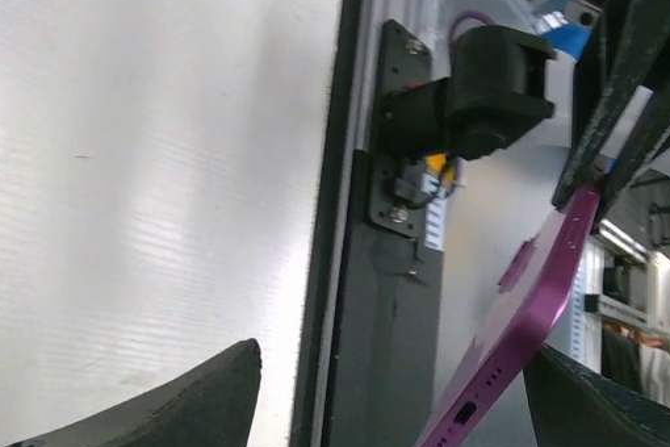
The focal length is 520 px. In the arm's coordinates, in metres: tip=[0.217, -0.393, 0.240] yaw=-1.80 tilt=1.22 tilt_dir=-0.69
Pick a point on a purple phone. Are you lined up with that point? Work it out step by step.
Purple phone: pixel (509, 337)
Going straight down, the gripper lands at: (97, 352)
Error right in the image ≈ -0.009 m (measured in the arm's xy plane; from this camera angle, the point appears right of the landing spot)
Error up in the image ≈ 0.003 m
Image right, in the arm's axes = (cos(yaw), sin(yaw)) = (cos(-1.80), sin(-1.80)) = (-0.227, -0.974)
Image up, in the arm's axes = (-sin(yaw), cos(yaw)) = (0.974, -0.227)
Move = error right · image right + error up · image up = -0.009 · (-0.227, -0.974) + 0.003 · (0.974, -0.227) = (0.005, 0.008) m
New position = tip + move = (0.217, -0.393) + (0.005, 0.008) = (0.222, -0.385) m
Distance to move = √(0.005² + 0.008²) = 0.009 m
Lined up (within 0.02 m)? 0.009 < 0.02, so yes
